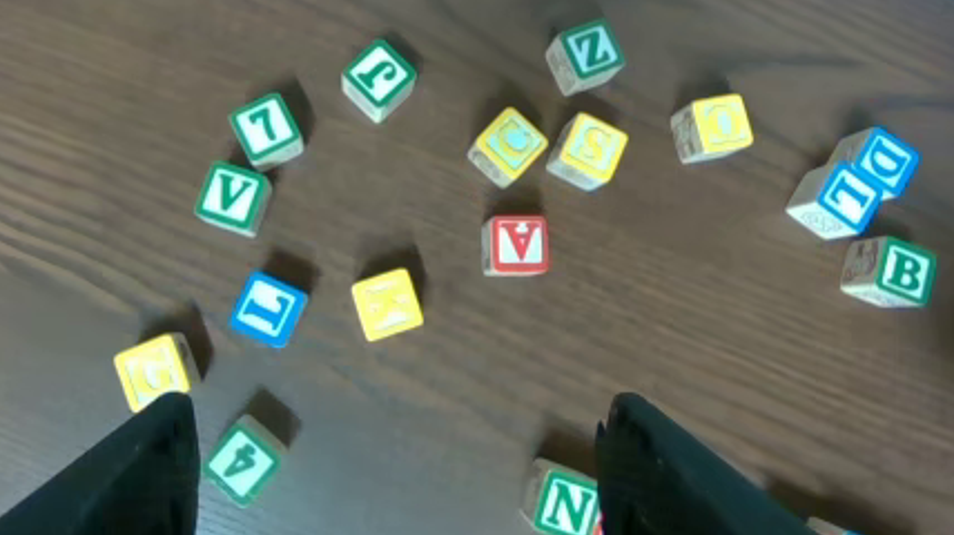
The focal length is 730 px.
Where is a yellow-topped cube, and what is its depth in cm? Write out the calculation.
Pixel: (384, 299)
Edges: (377, 275), (396, 332)
Apparent size = sqrt((396 - 377)**2 + (332 - 275)**2) = 60 px
Actual size ~ 3.0 cm
Depth = focal length * actual size / apparent size = 730 * 3.0 / 60 = 36.5 cm
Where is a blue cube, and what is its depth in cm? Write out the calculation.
Pixel: (270, 302)
Edges: (238, 297), (294, 325)
Apparent size = sqrt((294 - 238)**2 + (325 - 297)**2) = 63 px
Actual size ~ 3.2 cm
Depth = focal length * actual size / apparent size = 730 * 3.2 / 63 = 37.1 cm
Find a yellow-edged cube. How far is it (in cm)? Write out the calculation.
Pixel: (582, 159)
Edges: (560, 139), (616, 167)
Apparent size = sqrt((616 - 560)**2 + (167 - 139)**2) = 63 px
Actual size ~ 3.4 cm
Depth = focal length * actual size / apparent size = 730 * 3.4 / 63 = 39.4 cm
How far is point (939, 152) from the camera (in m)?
0.434
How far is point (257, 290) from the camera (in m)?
0.368
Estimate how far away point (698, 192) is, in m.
0.421
